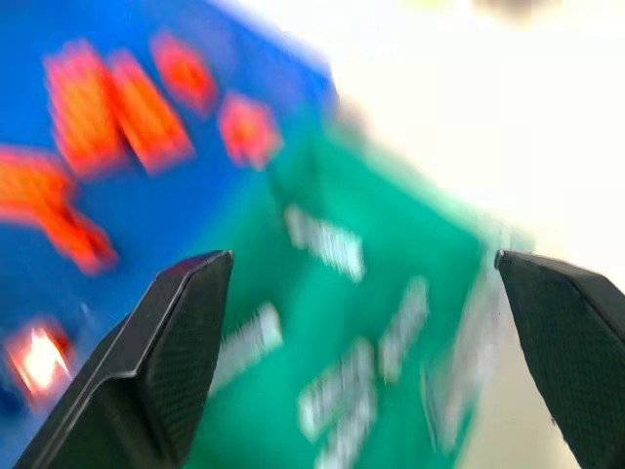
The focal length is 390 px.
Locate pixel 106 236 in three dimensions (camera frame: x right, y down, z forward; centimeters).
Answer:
(-10.5, 0.2, 19.9)

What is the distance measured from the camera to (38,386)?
165mm

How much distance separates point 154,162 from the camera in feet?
0.716

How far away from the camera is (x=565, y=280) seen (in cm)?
7.4

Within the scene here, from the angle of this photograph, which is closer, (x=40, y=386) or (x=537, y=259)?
(x=537, y=259)

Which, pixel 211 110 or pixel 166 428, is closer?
pixel 166 428

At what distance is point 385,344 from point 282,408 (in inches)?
2.43

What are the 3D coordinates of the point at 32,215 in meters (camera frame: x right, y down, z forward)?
(-0.139, -0.009, 0.191)

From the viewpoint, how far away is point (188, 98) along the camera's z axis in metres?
0.233

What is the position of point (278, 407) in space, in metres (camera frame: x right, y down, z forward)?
(-0.015, 0.087, 0.191)

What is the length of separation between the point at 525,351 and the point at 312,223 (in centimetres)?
14.1

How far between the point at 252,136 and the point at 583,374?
0.197 m

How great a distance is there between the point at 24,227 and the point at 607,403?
0.767 ft

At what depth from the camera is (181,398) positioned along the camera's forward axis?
0.066 metres

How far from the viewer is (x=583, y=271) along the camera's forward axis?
7.6 cm

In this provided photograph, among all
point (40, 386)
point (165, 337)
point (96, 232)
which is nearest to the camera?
point (165, 337)

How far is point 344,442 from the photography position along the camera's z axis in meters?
0.186

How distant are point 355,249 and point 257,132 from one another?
0.090 metres

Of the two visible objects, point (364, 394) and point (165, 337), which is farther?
point (364, 394)

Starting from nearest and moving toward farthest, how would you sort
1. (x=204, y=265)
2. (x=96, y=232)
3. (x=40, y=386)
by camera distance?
(x=204, y=265)
(x=40, y=386)
(x=96, y=232)

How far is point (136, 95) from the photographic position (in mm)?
226

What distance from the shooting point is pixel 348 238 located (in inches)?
8.58

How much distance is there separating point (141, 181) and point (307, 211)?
0.308ft
